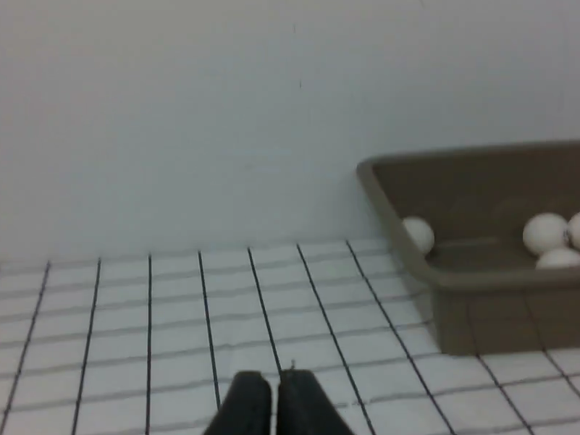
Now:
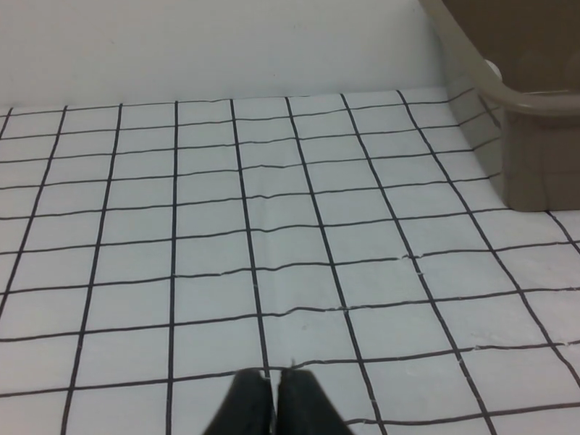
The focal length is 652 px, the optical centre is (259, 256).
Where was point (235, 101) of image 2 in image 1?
[203, 253]
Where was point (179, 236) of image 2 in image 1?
[154, 389]
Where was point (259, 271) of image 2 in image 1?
hidden
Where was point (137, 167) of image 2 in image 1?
[115, 321]
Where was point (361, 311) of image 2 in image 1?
out of view
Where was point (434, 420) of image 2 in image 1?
out of view
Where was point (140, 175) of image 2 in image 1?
[118, 329]
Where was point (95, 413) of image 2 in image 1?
out of view
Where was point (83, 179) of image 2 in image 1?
[65, 335]
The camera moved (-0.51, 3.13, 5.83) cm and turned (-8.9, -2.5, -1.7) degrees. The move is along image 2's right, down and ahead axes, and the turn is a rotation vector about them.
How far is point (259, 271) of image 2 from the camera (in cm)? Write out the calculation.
Same point in image 1: hidden, so can't triangulate
Estimated depth ≈ 38.0 cm
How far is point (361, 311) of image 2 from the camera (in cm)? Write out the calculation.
Same point in image 1: out of view, so can't triangulate
Estimated depth ≈ 35.0 cm
